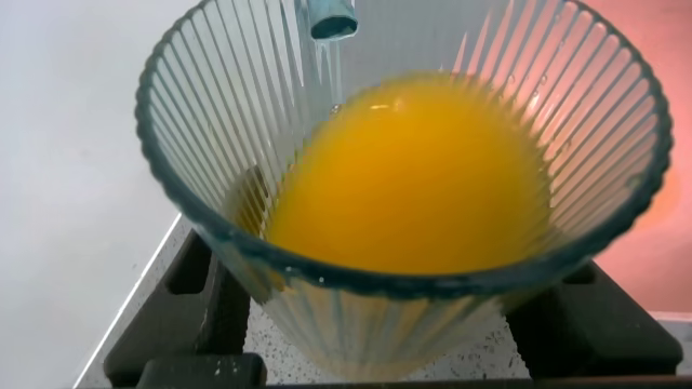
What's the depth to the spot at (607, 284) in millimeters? The camera's distance to the spot at (607, 284) comes out to 72 millimeters.
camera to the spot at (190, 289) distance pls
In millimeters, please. In camera coordinates, the spot at (190, 289) has a depth of 76 millimeters.
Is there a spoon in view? No, there isn't one.
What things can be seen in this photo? A ribbed cup with a yellow-orange content, black gripper fingers, a teal spout-like piece, and a speckled surface.
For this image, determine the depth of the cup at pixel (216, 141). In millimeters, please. In this image, the depth of the cup at pixel (216, 141) is roughly 91 millimeters.
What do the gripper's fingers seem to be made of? Black plastic or rubber
